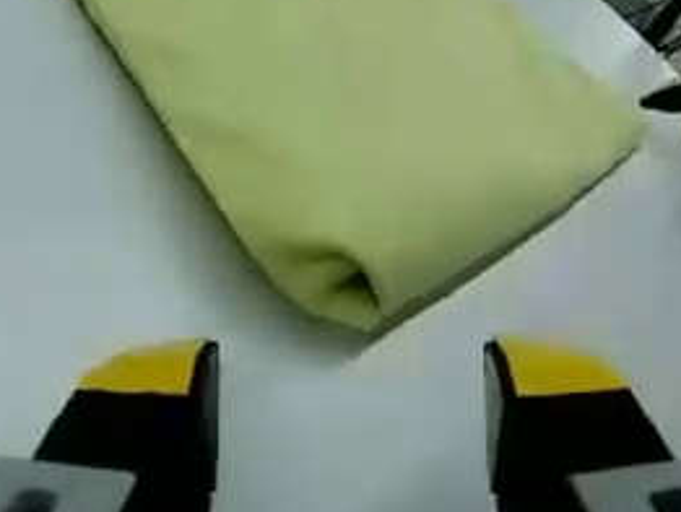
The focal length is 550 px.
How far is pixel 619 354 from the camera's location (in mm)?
218

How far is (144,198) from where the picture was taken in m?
0.156

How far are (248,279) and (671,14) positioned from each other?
3.437 ft

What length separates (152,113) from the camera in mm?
175

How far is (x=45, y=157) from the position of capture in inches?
5.72

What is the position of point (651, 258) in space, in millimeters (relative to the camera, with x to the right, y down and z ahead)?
(177, 11, 281)

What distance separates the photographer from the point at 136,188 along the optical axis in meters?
0.157

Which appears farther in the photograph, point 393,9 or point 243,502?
point 393,9

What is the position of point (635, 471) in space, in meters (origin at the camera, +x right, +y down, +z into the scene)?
(0.044, 0.036, 0.071)

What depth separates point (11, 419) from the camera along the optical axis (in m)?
0.105

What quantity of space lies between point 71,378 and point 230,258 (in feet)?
0.198

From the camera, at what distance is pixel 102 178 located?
0.152 metres

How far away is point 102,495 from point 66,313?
7.0 cm

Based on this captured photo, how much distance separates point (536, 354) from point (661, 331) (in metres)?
0.180

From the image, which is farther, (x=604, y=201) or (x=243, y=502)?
(x=604, y=201)

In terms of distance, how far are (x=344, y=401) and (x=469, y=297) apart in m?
0.069

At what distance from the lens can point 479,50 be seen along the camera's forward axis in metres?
0.315

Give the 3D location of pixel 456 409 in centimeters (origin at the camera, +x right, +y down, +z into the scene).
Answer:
(3.5, 4.9, 16.6)

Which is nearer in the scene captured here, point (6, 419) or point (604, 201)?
point (6, 419)

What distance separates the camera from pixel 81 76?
0.168 metres

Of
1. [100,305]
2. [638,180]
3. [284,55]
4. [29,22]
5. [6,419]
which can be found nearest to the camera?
[6,419]

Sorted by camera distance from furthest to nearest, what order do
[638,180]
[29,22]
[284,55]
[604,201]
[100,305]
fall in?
[638,180] > [604,201] > [284,55] > [29,22] > [100,305]

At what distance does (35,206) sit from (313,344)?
8.7 cm
